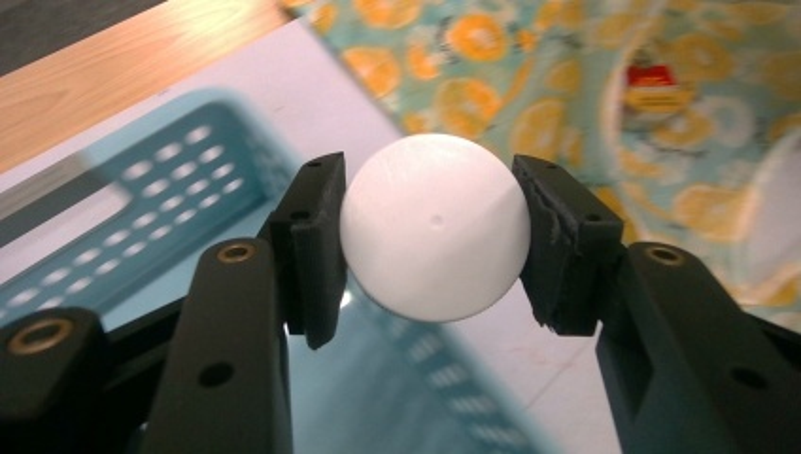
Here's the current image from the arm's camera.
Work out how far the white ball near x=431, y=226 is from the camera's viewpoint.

8 centimetres

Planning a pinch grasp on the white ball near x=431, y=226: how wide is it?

4 centimetres

